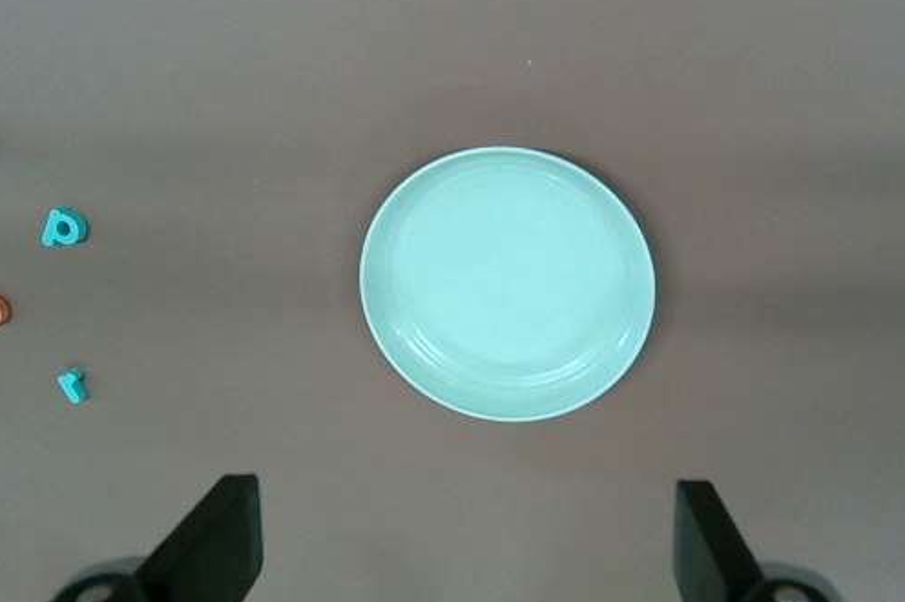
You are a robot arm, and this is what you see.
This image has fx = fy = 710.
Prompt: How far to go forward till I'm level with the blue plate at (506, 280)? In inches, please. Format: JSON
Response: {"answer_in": 12.9}

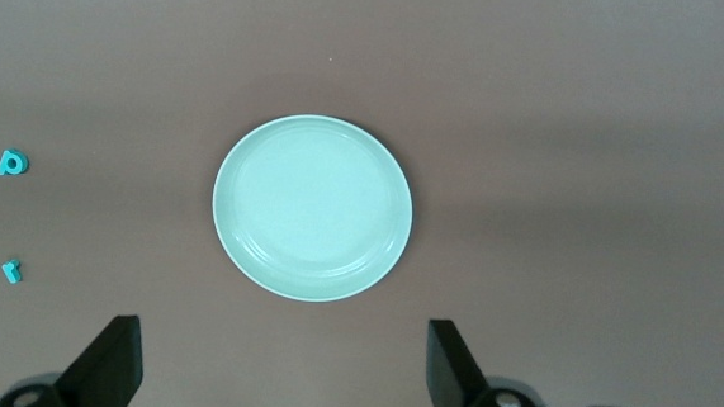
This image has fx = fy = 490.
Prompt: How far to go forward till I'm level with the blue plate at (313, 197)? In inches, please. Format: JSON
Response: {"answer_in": 13.3}

